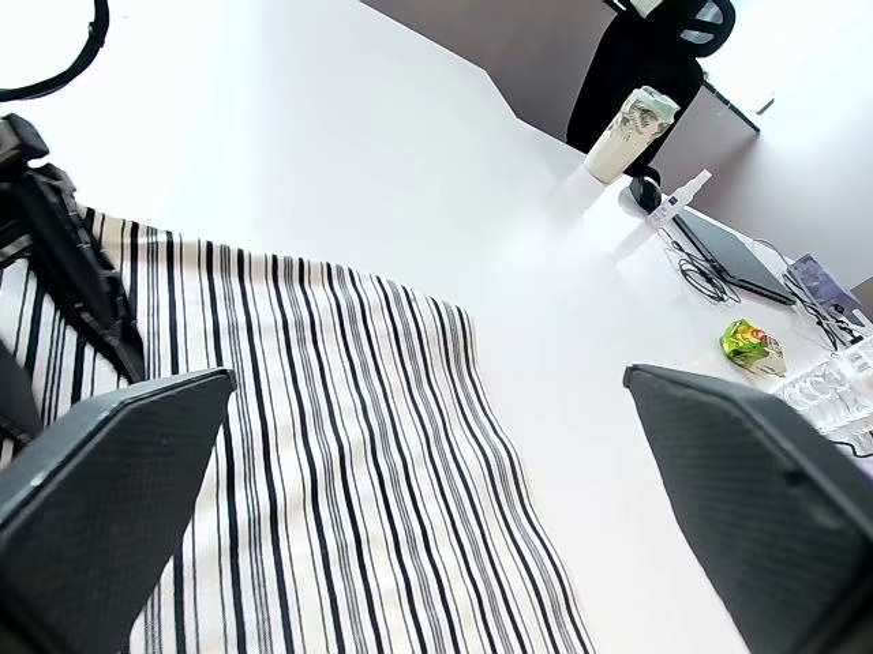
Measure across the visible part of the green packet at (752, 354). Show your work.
Physical size: about 6.0 cm
Endpoints: (744, 369), (766, 333)
Size in the image = sqrt((766 - 744)^2 + (369 - 333)^2) = 42 px
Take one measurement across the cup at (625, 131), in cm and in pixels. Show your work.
Physical size: about 8.4 cm
Endpoints: (612, 118), (644, 150)
Size in the image = sqrt((644 - 612)^2 + (150 - 118)^2) = 45 px
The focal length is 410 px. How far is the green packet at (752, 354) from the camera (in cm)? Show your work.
Distance = focal length * physical size / size in the image = 410 * 6.0 / 42 = 58.6 cm
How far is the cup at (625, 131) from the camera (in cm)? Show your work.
Distance = focal length * physical size / size in the image = 410 * 8.4 / 45 = 76.5 cm
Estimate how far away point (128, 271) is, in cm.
22.4
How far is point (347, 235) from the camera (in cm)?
33.6
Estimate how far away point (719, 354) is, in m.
0.588
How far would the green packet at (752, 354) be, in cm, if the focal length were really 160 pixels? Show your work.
Distance = focal length * physical size / size in the image = 160 * 6.0 / 42 = 22.9 cm
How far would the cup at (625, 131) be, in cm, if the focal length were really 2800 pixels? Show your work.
Distance = focal length * physical size / size in the image = 2800 * 8.4 / 45 = 522.7 cm
